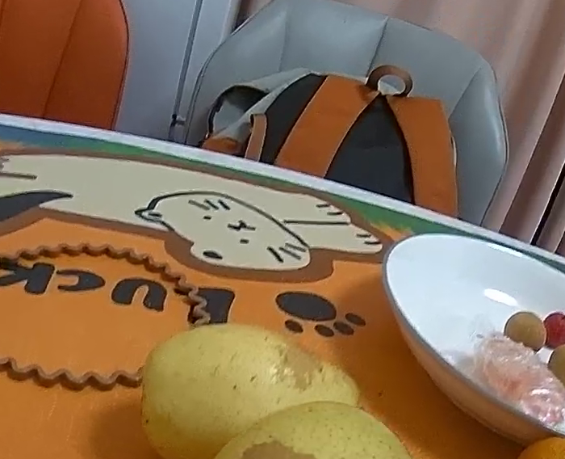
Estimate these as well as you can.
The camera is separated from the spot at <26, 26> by 95.8 cm.
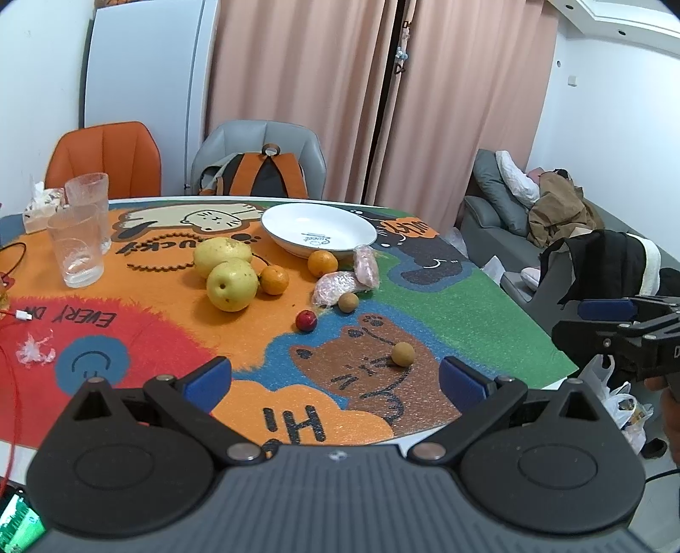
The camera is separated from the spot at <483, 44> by 154.7 cm.
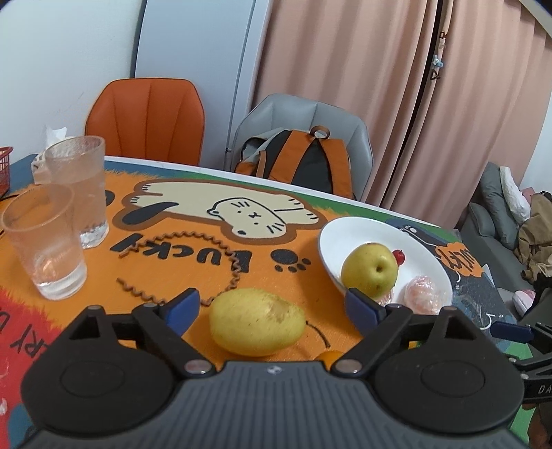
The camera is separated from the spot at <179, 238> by 32.6 cm.
